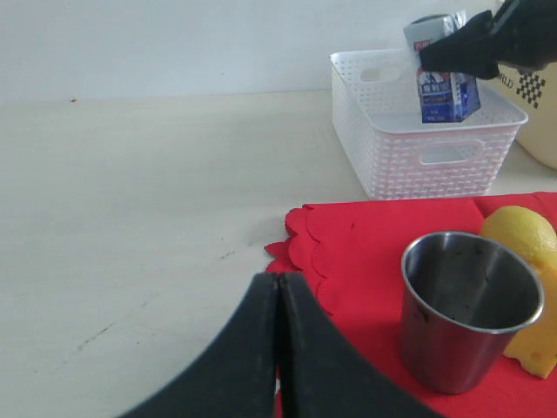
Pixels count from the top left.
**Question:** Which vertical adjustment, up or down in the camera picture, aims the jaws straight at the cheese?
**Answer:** down

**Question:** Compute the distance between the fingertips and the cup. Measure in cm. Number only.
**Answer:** 21.7

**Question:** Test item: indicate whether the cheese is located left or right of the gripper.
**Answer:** right

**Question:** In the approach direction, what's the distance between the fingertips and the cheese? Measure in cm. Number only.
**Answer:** 13.2

